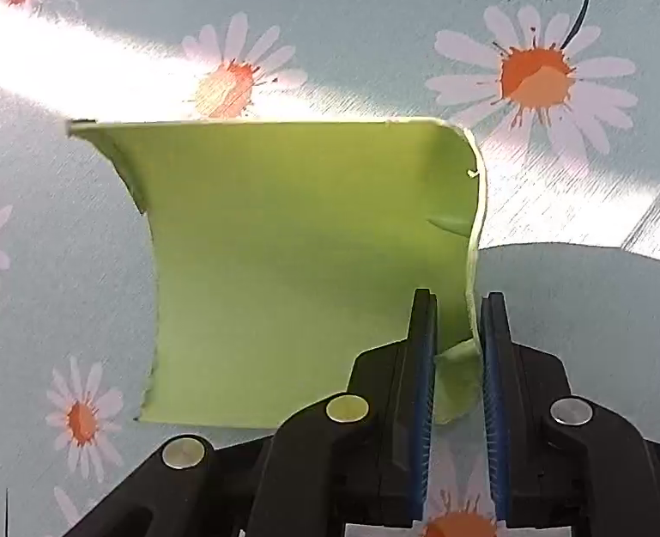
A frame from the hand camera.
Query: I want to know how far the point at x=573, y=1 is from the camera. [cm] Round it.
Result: 14 cm
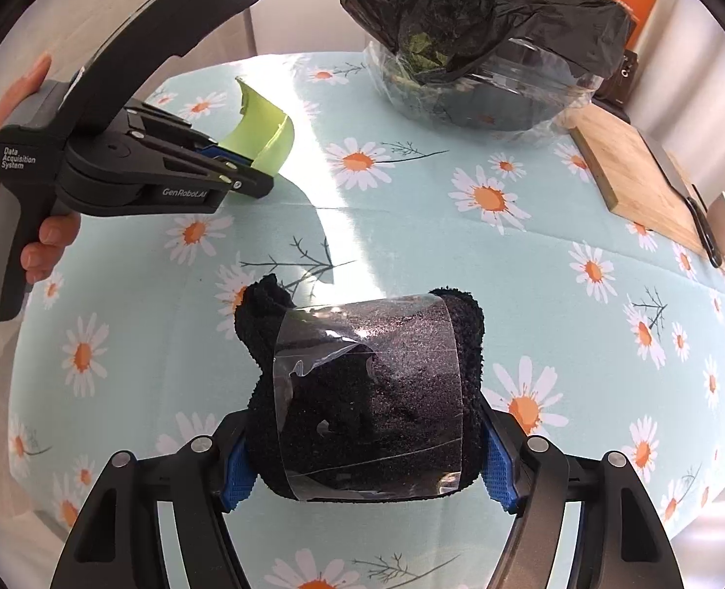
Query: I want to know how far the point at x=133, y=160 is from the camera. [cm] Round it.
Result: 8 cm
